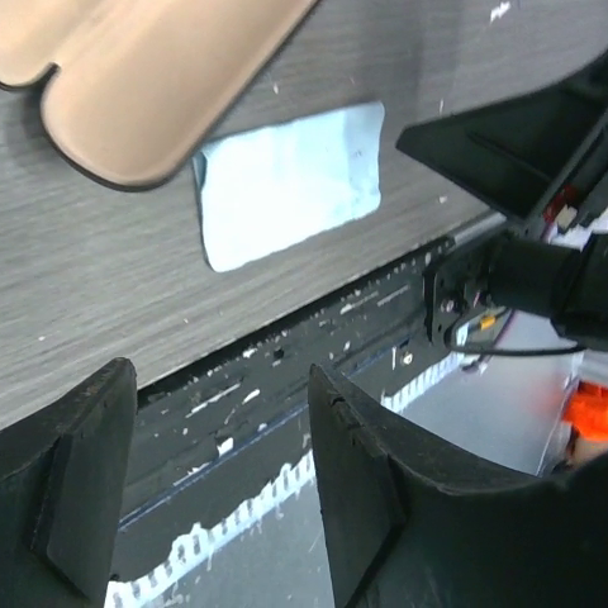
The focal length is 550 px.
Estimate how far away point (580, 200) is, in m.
0.256
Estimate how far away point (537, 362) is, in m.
0.629
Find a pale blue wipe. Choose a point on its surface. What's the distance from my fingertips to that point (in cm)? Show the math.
Where the fingertips would meet: pixel (220, 373), depth ~ 14.9 cm
Pale blue wipe: pixel (286, 176), depth ~ 30.0 cm
Forward = object depth - fingertip depth = 30.0 - 14.9 = 15.1 cm
Right of the fingertips ~ 3.4 cm
Down from the fingertips ~ -9.0 cm
Total distance = sqrt(forward**2 + right**2 + down**2) = sqrt(15.1**2 + 3.4**2 + (-9.0)**2) = 17.9 cm
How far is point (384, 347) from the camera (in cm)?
41.2
